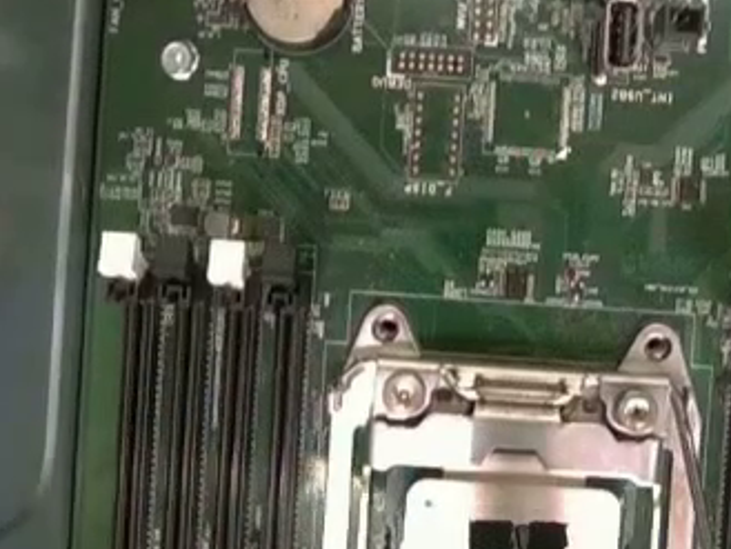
[request] What is the true 3D distance from pixel (x=318, y=223) to pixel (x=123, y=305)? Use inches. Leave out the unit.
[reply] 1.7
[request] Is pixel (x=452, y=427) less than 3 inches away from where the picture was taken? Write 1 for yes and 0 for no.
[reply] 0
[request] What distance is pixel (x=541, y=236) from the camera at? Use inches. Leave out the unit.
[reply] 7.0
[request] Camera distance of pixel (x=318, y=223)? Use inches. Leave out the unit.
[reply] 7.2
[request] please estimate depth for pixel (x=103, y=507)
Use inches. Leave out the unit.
[reply] 7.5
[request] Compute the depth of pixel (x=652, y=81) in camera coordinates. Use inches. Leave out the unit.
[reply] 6.8
